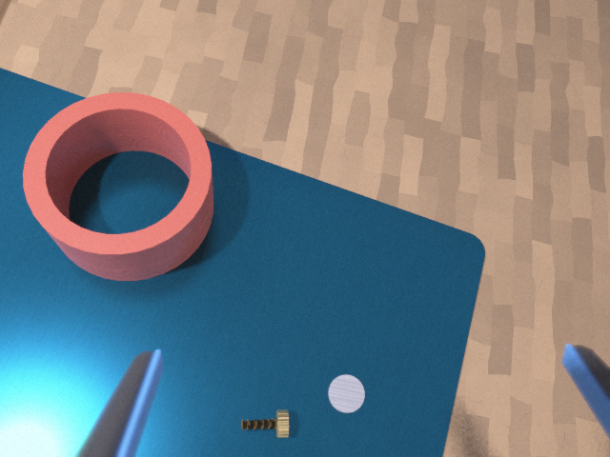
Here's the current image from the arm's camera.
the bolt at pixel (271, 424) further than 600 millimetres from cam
no
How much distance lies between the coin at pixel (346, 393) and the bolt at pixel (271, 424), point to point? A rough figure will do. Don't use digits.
forty-seven millimetres
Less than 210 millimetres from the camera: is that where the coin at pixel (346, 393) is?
no
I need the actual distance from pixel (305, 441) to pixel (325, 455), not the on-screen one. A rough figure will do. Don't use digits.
thirteen millimetres
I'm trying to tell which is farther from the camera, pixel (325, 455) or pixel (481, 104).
pixel (481, 104)
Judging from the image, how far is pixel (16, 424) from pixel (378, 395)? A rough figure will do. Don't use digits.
one hundred ninety-six millimetres
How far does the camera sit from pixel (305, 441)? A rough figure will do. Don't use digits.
three hundred fourteen millimetres
